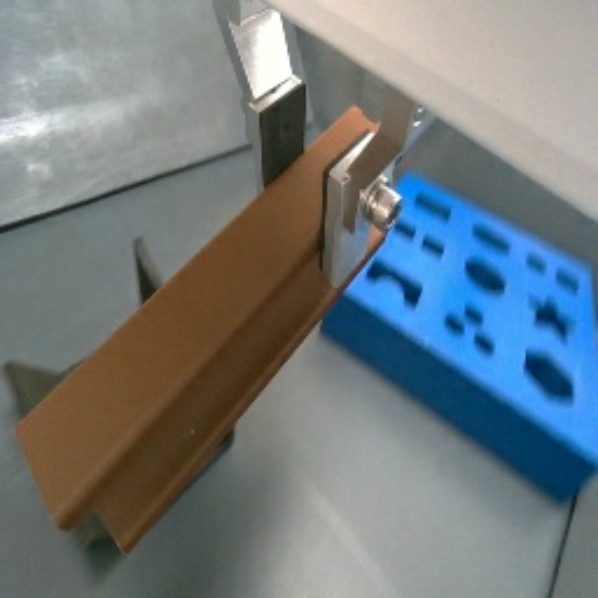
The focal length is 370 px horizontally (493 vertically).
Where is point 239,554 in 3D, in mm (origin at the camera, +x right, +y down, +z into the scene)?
(-34, 125, 235)

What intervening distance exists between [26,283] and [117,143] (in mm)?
170

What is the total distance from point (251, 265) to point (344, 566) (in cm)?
18.5

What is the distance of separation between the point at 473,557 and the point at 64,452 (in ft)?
0.88

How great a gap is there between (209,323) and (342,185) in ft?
0.19

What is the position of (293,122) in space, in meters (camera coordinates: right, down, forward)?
(0.000, -0.053, 0.147)

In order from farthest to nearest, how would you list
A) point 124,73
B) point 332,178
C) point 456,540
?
point 124,73 → point 456,540 → point 332,178

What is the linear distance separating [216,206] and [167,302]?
1.126ft

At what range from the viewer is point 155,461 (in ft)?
0.41

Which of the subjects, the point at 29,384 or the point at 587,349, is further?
the point at 587,349

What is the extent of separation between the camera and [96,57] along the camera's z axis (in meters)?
0.43

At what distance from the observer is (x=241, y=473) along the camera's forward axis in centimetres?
26.6

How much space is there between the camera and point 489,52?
0.06 m

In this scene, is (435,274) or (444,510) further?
(435,274)

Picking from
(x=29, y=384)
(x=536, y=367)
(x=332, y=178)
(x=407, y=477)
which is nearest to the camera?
(x=332, y=178)

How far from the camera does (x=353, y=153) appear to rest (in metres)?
0.12

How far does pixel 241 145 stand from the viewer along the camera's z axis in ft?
1.80

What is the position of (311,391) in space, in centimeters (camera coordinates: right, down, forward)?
(1.7, 6.0, 31.8)

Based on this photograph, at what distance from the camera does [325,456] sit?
11.21 inches

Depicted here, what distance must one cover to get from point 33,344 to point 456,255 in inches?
15.93

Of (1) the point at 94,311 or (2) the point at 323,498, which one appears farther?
(1) the point at 94,311

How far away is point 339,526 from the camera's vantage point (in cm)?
25.6

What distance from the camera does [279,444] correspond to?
0.28m
